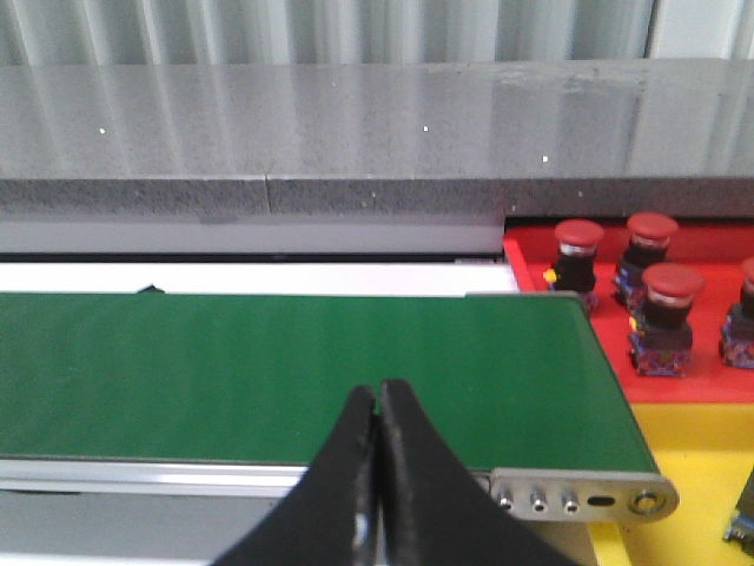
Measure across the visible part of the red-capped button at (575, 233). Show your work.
Real size ≈ 3.6 cm
Edge pixels: (555, 233), (603, 233)
Size in the image = 603 − 555 = 48 px
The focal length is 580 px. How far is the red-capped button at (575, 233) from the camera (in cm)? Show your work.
Distance from the camera = focal length × real size ÷ size in the image = 580 × 3.6 ÷ 48 = 43.5 cm
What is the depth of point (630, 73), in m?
0.905
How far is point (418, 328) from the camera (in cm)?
35.7
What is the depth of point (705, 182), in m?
0.502
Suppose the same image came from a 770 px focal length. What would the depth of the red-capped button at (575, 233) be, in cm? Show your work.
Distance from the camera = focal length × real size ÷ size in the image = 770 × 3.6 ÷ 48 = 57.8 cm
